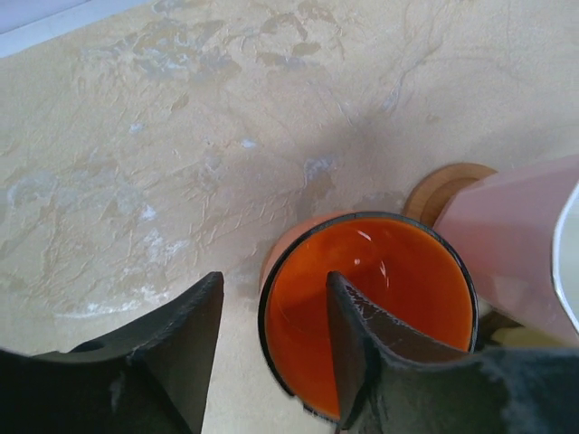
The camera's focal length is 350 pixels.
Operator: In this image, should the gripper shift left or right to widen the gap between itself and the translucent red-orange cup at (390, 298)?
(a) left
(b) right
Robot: (a) left
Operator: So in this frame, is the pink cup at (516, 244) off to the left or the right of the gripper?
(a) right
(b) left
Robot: (a) right
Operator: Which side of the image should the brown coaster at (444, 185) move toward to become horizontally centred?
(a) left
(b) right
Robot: (a) left
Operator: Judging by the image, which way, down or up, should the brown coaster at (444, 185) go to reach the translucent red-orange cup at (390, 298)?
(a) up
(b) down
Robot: (b) down
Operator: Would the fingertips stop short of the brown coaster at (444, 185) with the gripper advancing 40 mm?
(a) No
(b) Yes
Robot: (b) Yes
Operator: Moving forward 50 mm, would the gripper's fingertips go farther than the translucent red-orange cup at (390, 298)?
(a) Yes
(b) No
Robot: (a) Yes
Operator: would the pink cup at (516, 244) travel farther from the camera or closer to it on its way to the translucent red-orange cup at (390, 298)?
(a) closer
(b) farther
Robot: (b) farther
